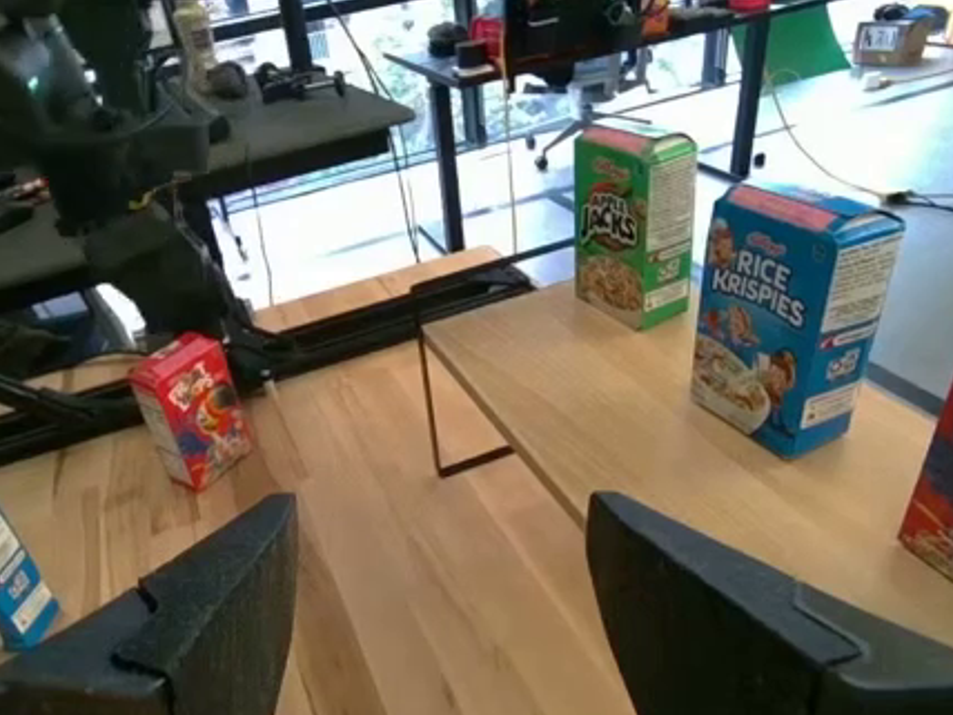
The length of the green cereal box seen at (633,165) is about 0.13 m.
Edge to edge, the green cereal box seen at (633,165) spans 0.08 m.
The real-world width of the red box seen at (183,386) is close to 0.08 m.
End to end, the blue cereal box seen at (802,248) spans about 0.13 m.
